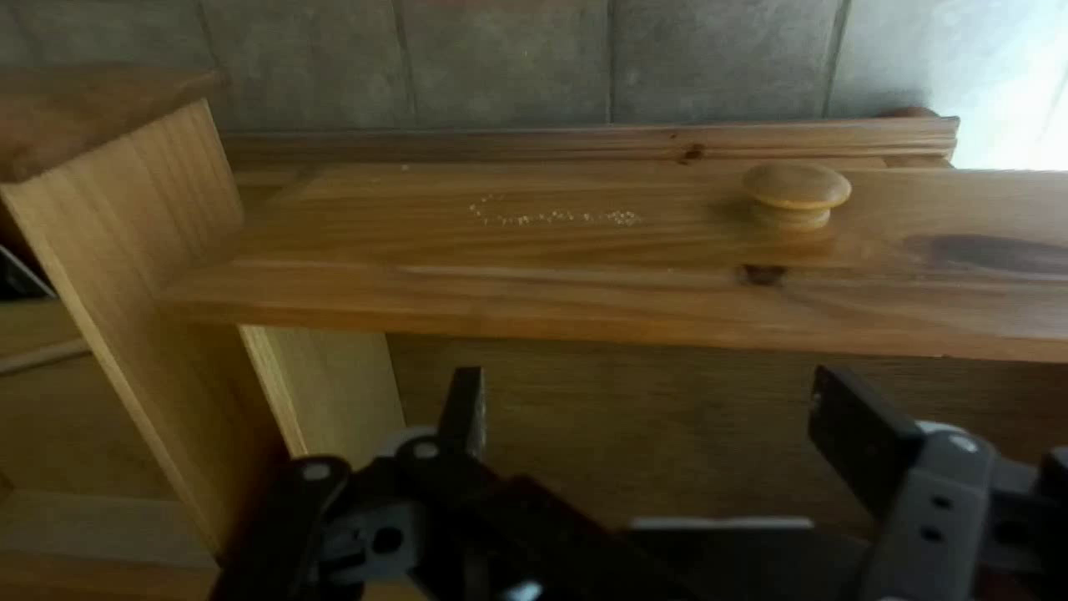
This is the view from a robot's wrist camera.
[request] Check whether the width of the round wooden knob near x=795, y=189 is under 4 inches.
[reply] yes
